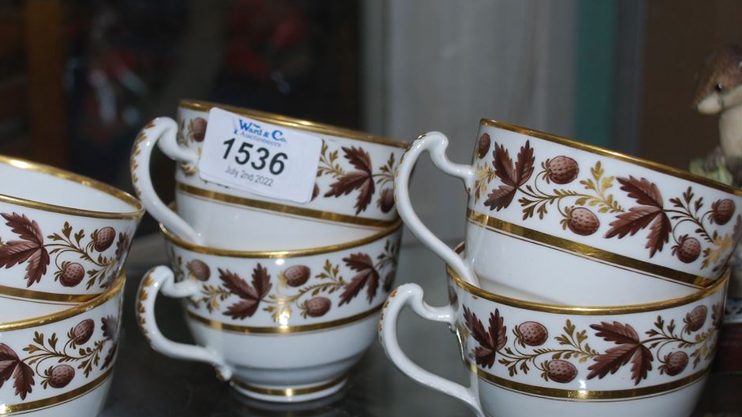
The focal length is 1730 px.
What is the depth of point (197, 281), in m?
0.590
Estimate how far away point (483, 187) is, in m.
0.528
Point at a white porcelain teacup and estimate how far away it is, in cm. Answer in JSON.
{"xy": [580, 219], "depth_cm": 50.4}
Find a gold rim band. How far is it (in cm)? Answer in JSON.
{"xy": [620, 156], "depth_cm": 49.8}
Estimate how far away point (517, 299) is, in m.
0.514
